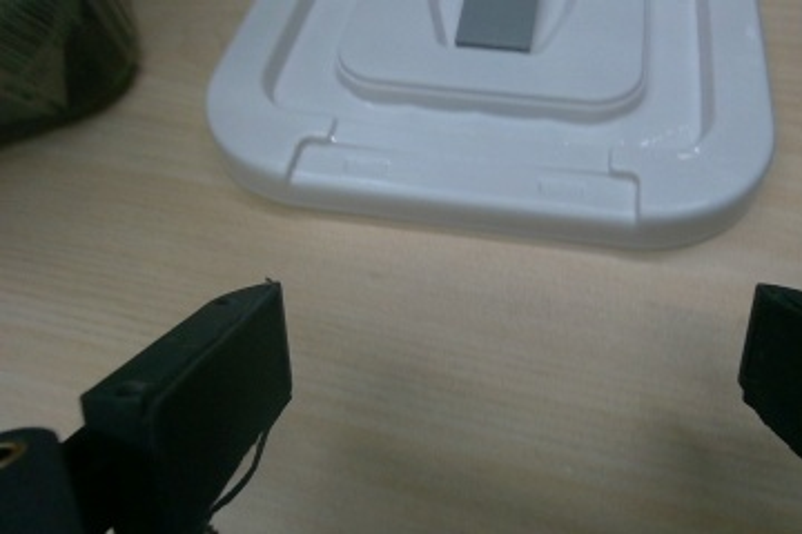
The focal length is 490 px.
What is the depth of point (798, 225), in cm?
13.4
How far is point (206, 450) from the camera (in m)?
0.062
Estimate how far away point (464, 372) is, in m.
0.116
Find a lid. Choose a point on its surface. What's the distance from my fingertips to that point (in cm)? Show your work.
Where the fingertips would meet: at (509, 294), depth ≈ 11.2 cm
Lid: at (491, 167), depth ≈ 13.2 cm
Ahead = object depth - fingertip depth = 13.2 - 11.2 = 2.0 cm
Right of the fingertips ≈ -0.3 cm
Down from the fingertips ≈ -3.3 cm
Straight-line distance = √(ahead² + right² + down²) = √(2.0² + (-0.3)² + (-3.3)²) = 3.9 cm
